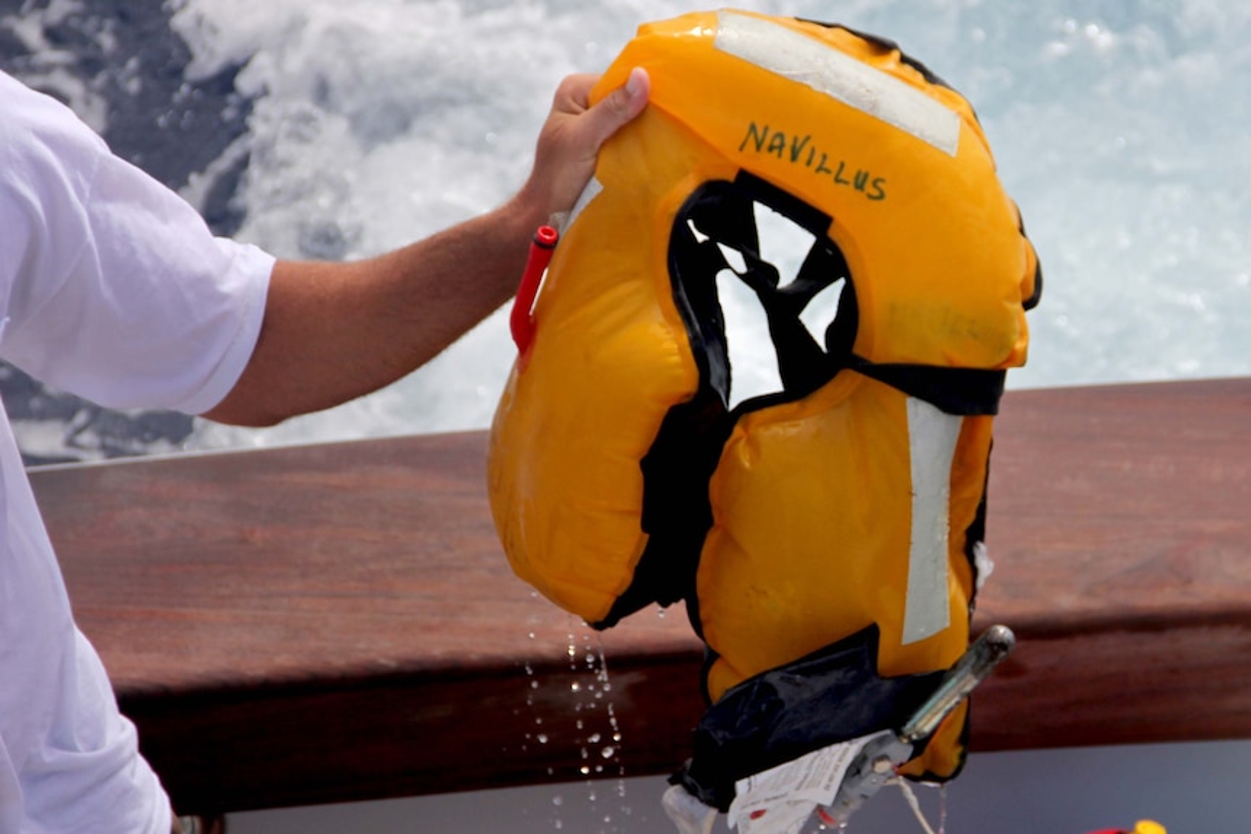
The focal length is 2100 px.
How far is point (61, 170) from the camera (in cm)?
174.2
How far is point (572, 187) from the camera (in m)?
1.77
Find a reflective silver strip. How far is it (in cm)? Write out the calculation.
Location: (929, 519)
Endpoints: (923, 638), (932, 406)
Size in the image = √((932 - 923)² + (638 - 406)²) = 232 px
Physical size ≈ 19.0 cm
Depth = focal length · physical size / size in the image = 2100 · 19.0 / 232 = 172.0 cm
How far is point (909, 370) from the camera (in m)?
1.66
